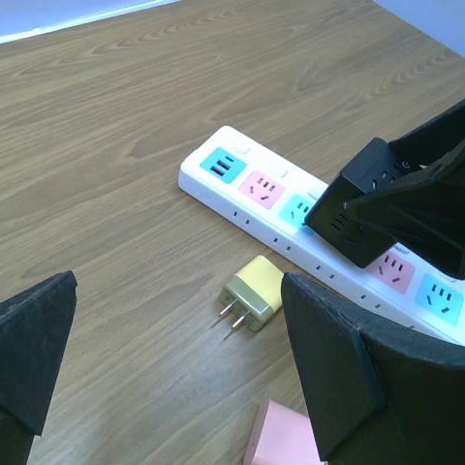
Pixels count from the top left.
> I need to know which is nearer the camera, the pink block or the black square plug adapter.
the pink block
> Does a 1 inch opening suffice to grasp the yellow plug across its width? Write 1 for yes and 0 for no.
0
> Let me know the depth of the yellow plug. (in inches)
approximately 11.1 inches
